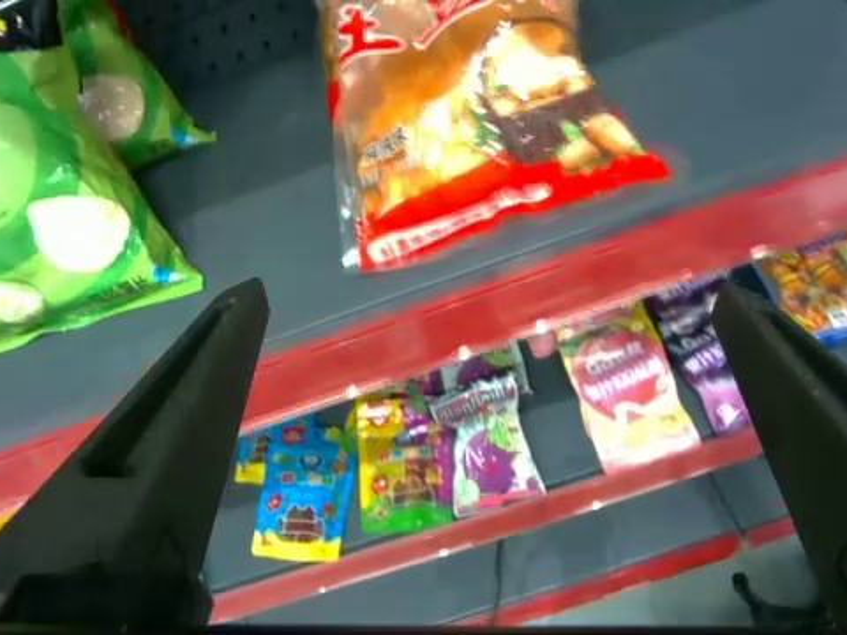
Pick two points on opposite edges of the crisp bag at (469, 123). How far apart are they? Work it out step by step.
Actual span ≈ 15.4 cm
Opposite edges: (335, 137), (615, 109)
Apparent span = √((615 - 335)² + (137 - 109)²) = 281 px
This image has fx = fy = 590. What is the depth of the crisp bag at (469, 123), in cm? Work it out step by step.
Depth = focal length · actual span / apparent span = 590 · 15.4 / 281 = 32.3 cm
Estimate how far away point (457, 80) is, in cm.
30.2
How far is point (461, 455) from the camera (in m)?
0.67
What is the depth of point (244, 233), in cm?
37.7
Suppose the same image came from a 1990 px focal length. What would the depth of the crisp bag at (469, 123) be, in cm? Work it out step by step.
Depth = focal length · actual span / apparent span = 1990 · 15.4 / 281 = 109.1 cm
